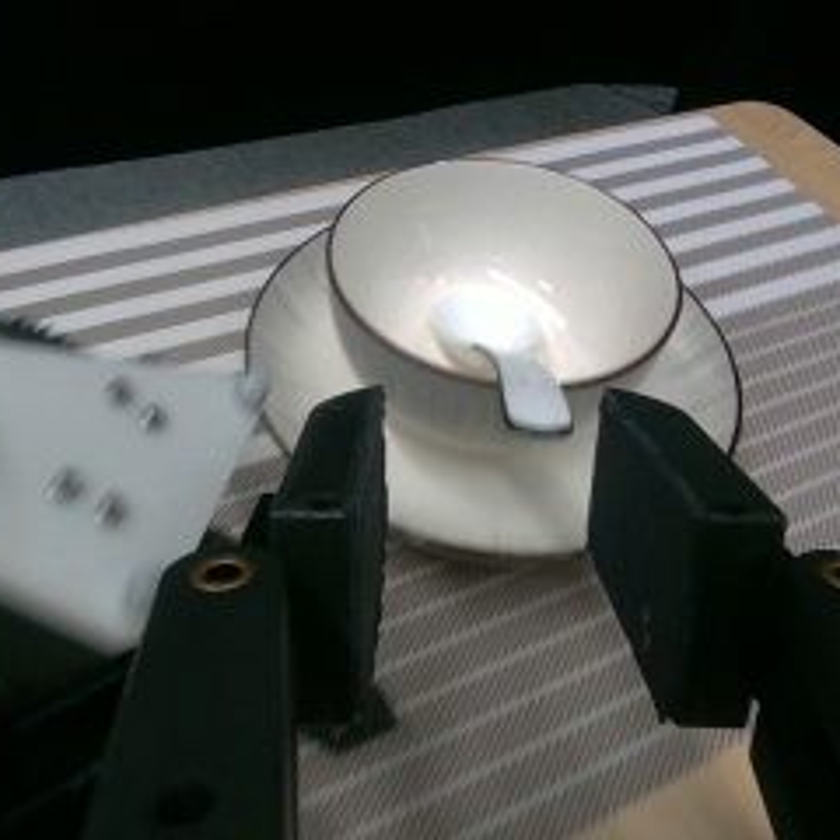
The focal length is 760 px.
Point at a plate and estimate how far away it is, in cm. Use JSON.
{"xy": [484, 502], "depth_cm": 26.5}
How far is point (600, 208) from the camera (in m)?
0.275
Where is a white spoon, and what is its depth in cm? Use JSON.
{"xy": [484, 323], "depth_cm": 28.6}
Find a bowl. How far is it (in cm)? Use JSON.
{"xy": [502, 271], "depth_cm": 29.5}
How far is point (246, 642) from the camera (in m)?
0.061
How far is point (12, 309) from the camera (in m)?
0.316
